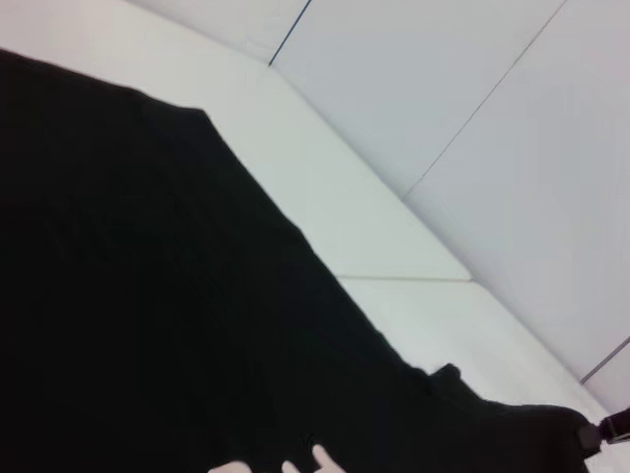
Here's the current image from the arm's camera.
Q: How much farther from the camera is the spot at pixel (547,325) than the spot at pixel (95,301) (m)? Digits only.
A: 0.499
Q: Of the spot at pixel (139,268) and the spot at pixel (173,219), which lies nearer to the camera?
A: spot at pixel (139,268)
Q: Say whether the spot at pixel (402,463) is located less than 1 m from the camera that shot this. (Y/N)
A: Y
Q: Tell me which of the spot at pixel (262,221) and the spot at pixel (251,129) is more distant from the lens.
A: spot at pixel (251,129)
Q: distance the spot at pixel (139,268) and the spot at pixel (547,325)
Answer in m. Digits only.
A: 0.641
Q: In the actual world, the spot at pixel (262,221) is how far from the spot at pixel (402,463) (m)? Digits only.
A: 0.274
